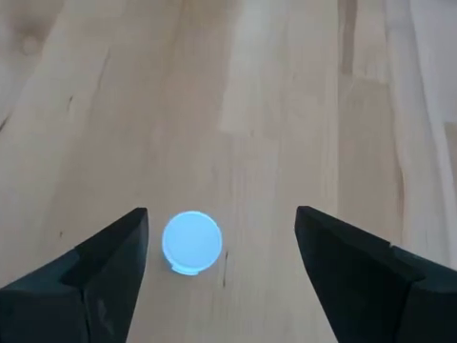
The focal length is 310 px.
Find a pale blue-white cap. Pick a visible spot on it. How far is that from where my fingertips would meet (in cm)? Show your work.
Where the fingertips would meet: pixel (227, 221), depth ≈ 10.9 cm
Pale blue-white cap: pixel (192, 241), depth ≈ 13.5 cm
Forward = object depth − fingertip depth = 13.5 − 10.9 = 2.6 cm
Right of the fingertips ≈ -1.3 cm
Down from the fingertips ≈ 1.4 cm
Distance = √(forward² + right² + down²) = √(2.6² + (-1.3)² + 1.4²) = 3.2 cm
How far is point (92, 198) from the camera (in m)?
0.199
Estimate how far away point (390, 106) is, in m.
0.259
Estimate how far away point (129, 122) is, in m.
0.223
